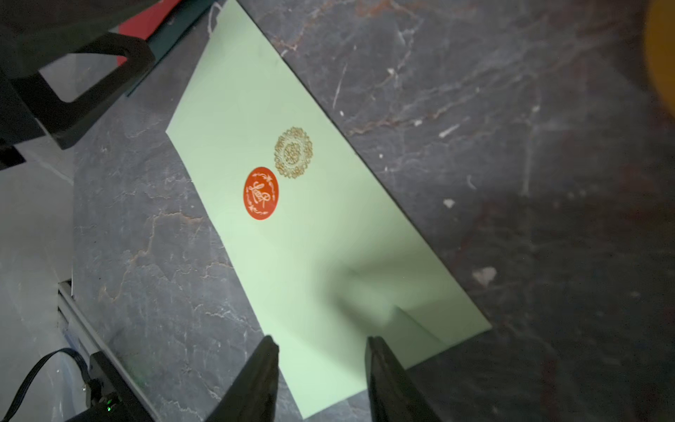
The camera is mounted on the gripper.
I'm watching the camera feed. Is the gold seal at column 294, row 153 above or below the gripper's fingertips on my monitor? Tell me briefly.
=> The gold seal at column 294, row 153 appears above the gripper's fingertips in the shot.
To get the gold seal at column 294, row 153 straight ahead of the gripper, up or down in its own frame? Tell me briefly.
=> Go up.
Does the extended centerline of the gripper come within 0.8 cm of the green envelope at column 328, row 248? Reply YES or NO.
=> NO
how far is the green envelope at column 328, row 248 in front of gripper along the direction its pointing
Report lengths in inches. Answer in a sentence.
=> For the fingertips to be even with the green envelope at column 328, row 248, the arm must advance 1.5 in.
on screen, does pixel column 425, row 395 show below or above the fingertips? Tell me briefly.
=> Pixel column 425, row 395 appears below the fingertips in the camera image.
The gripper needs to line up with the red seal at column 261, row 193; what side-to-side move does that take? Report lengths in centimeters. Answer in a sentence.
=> Measured left/right from the fingertips, the red seal at column 261, row 193 sits 4.1 cm to the left.
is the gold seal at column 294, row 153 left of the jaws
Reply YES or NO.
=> YES
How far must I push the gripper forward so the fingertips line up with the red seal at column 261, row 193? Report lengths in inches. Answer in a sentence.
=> The approach depth from the fingertips to the red seal at column 261, row 193 is about 2.8 in.
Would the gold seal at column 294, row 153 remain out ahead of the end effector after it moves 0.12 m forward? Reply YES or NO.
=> NO
